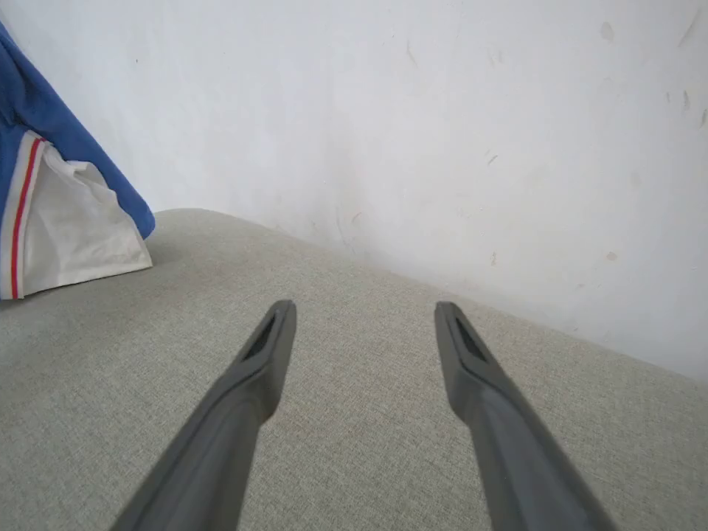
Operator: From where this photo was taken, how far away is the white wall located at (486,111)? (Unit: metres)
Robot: 0.40 metres
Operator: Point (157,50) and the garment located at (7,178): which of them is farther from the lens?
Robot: point (157,50)
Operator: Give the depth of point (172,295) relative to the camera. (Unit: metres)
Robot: 0.37 metres
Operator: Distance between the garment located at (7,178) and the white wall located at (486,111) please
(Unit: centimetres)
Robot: 49 centimetres
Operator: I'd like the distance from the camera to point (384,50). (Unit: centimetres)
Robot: 45 centimetres
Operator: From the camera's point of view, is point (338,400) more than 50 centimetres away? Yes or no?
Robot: no
